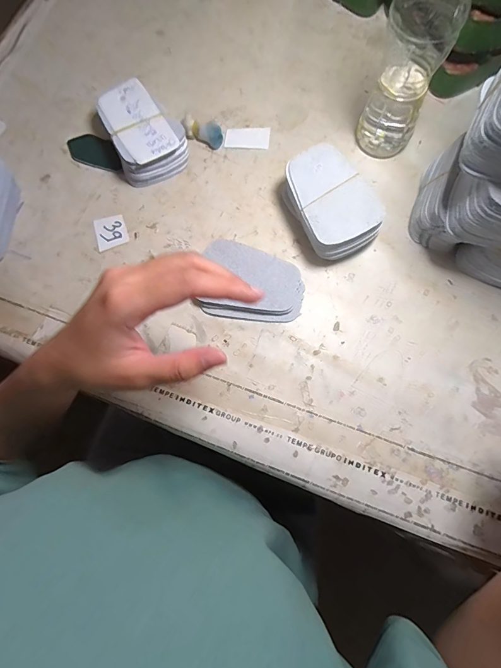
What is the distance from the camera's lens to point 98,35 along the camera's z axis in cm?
45.0

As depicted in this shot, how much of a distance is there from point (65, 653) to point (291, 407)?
233 millimetres

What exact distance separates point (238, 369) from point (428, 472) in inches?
7.85

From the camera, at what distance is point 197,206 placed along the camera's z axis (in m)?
0.397

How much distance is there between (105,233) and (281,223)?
0.631 ft

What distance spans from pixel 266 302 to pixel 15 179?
0.311 metres

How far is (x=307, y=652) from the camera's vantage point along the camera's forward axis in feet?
0.660

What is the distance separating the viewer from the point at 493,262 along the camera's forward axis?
34.5 centimetres

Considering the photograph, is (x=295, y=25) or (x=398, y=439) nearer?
(x=398, y=439)

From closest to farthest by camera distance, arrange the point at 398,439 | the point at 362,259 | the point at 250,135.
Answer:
1. the point at 398,439
2. the point at 362,259
3. the point at 250,135

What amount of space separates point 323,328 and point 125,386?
0.215 metres

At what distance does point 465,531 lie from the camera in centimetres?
31.4

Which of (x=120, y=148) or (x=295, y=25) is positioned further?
(x=295, y=25)

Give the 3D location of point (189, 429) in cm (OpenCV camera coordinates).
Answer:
(-5.9, 9.2, 34.5)

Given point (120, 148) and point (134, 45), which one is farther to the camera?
point (134, 45)

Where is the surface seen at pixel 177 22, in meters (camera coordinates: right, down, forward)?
(-0.094, -0.401, 0.461)

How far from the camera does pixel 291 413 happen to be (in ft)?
1.129

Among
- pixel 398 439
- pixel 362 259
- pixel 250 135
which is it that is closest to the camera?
pixel 398 439

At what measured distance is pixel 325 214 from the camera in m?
0.348

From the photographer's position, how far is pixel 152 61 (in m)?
0.446

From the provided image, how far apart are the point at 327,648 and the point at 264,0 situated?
67.1 cm

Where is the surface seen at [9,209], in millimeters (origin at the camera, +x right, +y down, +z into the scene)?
(-256, -132, 381)

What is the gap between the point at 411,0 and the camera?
28.7 cm
